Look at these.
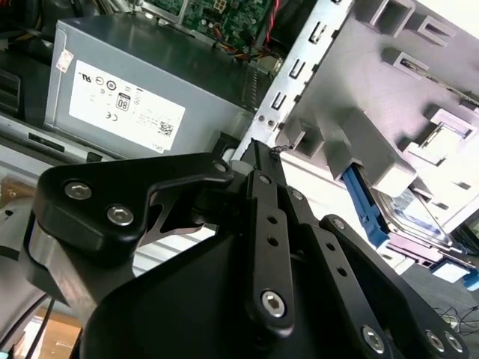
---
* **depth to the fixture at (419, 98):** 0.339m
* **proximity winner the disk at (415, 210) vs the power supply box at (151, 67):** the power supply box
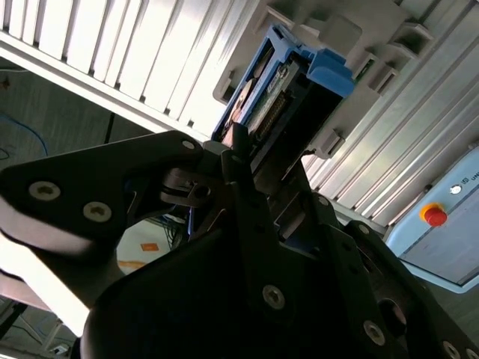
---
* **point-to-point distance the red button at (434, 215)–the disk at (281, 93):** 0.435m
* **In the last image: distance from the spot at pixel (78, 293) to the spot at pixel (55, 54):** 0.461m
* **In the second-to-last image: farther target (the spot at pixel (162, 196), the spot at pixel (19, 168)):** the spot at pixel (19, 168)
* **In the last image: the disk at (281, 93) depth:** 0.134m
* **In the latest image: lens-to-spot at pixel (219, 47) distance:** 0.398m
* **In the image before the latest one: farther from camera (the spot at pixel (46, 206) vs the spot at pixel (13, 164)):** the spot at pixel (13, 164)
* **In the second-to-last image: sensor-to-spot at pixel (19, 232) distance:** 0.404m
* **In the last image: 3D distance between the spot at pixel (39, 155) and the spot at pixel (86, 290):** 1.663m
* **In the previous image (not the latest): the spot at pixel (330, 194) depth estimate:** 0.426m
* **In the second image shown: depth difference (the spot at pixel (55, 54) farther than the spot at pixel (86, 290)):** 0.349m
